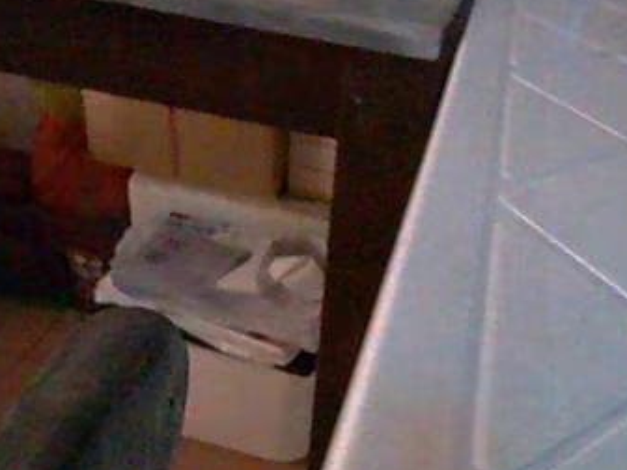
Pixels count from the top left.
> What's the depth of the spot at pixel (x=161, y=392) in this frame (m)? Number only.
0.090
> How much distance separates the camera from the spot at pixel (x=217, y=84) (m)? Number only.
0.544
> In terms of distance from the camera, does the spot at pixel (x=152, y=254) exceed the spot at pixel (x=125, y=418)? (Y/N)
Y
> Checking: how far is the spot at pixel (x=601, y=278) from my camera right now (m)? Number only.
0.242
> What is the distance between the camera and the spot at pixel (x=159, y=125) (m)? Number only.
1.089
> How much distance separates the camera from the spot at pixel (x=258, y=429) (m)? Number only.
1.001
